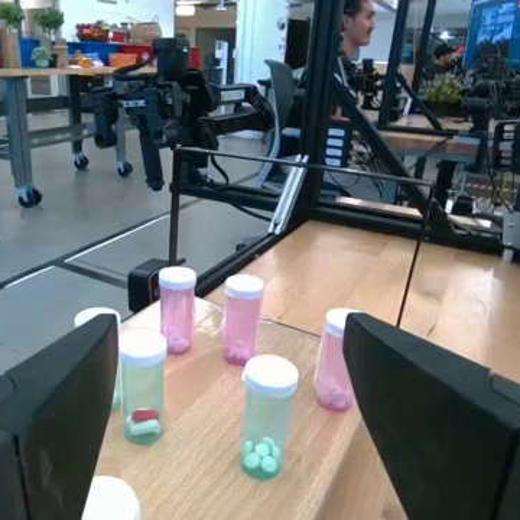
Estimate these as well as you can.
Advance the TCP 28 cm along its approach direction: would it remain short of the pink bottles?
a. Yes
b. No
b
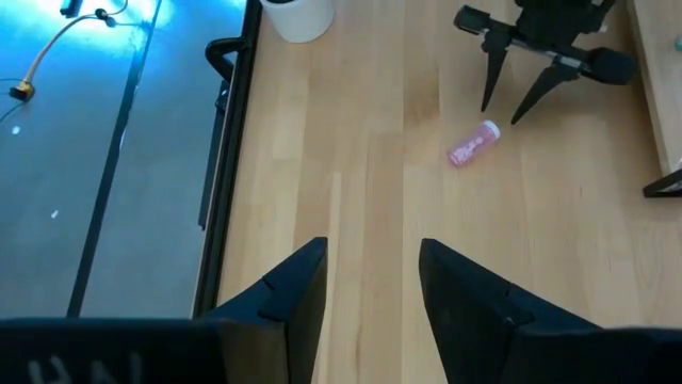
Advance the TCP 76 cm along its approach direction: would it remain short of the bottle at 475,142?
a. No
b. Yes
a
